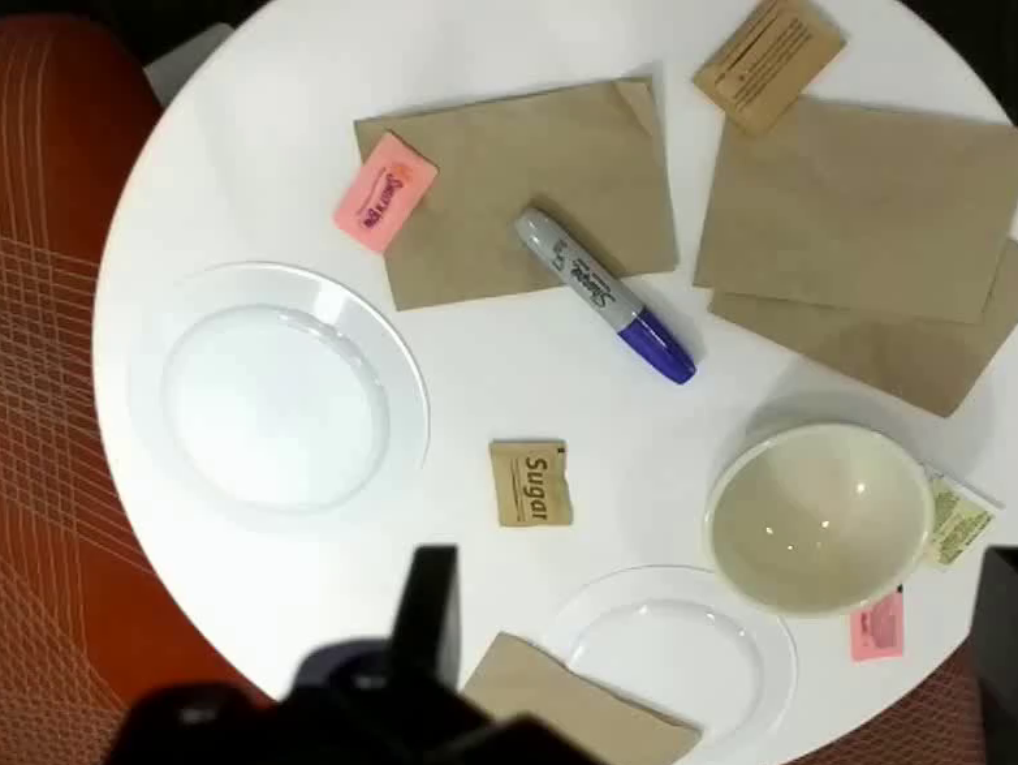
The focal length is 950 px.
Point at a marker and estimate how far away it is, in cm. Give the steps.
Pixel: (607, 292)
Edges: (522, 213), (690, 377)
Size in the image = √((690 − 522)² + (377 − 213)²) = 235 px
Real size ≈ 13.7 cm
Distance from the camera = focal length × real size ÷ size in the image = 950 × 13.7 ÷ 235 = 55.4 cm
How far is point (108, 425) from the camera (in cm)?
61.8
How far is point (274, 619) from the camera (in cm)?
68.7
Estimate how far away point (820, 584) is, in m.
0.611
